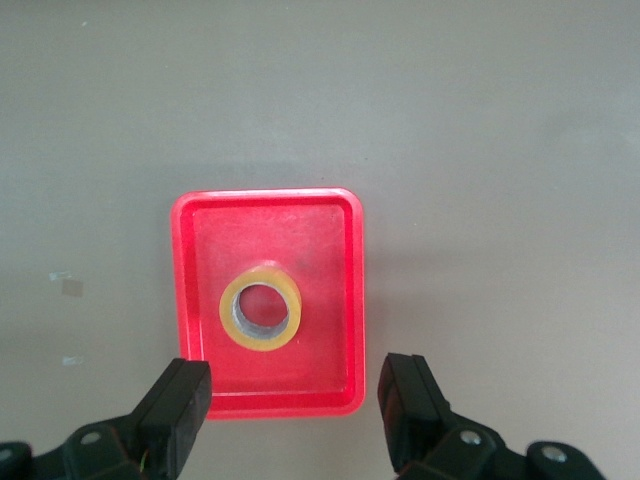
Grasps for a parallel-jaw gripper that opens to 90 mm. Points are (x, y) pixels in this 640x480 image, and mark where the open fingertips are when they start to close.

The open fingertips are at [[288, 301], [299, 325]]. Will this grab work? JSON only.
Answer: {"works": false, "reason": "finger_hits_object"}

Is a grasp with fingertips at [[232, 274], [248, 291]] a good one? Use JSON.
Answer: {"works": true}

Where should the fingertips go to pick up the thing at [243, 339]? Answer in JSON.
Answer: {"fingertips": [[221, 285], [247, 298]]}

